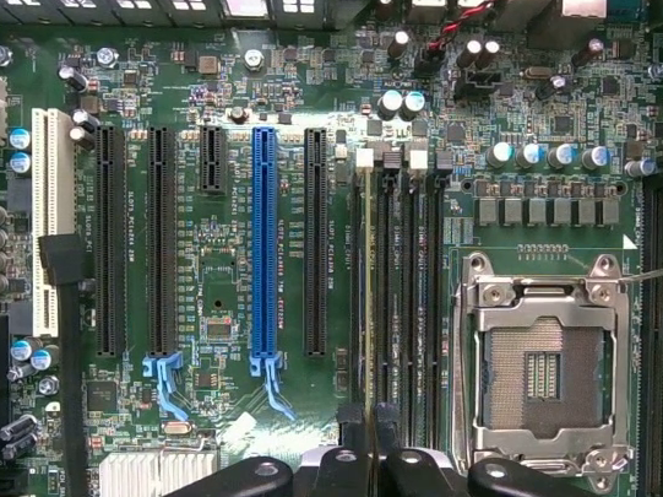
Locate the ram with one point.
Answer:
(368, 314)

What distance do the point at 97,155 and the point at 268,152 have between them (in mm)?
67

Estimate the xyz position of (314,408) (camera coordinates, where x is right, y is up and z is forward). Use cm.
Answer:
(-0.7, -6.6, 19.8)

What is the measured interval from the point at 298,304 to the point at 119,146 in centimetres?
9.5

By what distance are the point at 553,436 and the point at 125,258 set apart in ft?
0.630

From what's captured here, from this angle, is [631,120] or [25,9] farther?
[631,120]

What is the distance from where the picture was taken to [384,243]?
7.79 inches

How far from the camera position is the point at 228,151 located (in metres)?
0.198

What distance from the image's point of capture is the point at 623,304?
0.661ft

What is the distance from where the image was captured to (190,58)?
197 millimetres

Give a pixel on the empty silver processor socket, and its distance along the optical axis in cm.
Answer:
(547,369), 19.9 cm

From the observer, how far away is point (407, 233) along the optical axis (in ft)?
0.651

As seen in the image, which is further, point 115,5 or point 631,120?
point 631,120

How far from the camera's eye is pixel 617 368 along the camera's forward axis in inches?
7.93

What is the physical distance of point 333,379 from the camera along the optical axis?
0.652ft

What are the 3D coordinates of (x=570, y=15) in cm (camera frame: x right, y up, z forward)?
(8.7, 8.5, 17.5)

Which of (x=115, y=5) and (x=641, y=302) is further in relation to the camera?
(x=641, y=302)

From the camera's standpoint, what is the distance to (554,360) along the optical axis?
0.200 m

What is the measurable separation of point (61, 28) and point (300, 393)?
0.176 metres
